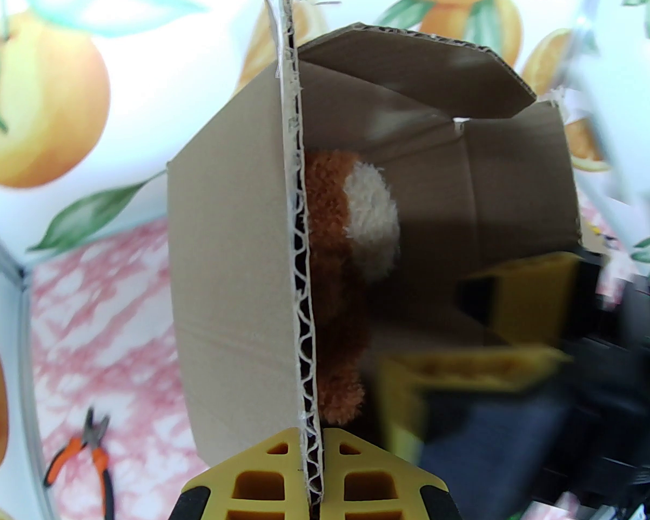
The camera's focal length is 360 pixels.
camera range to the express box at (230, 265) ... 131 mm
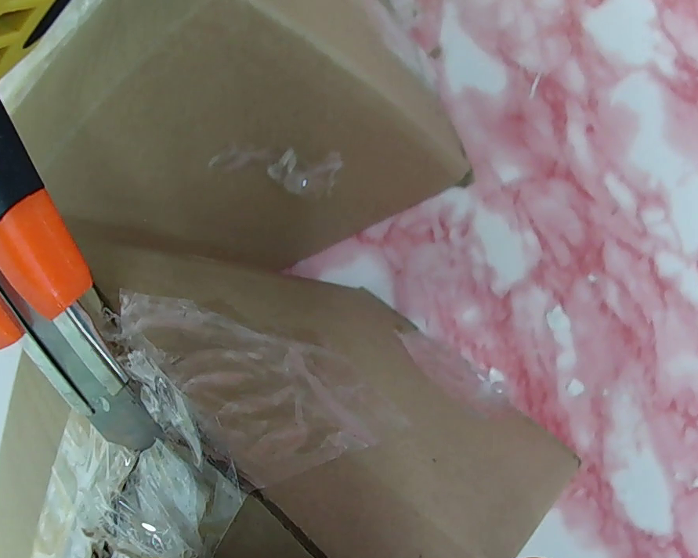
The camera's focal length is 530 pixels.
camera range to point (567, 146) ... 217 mm
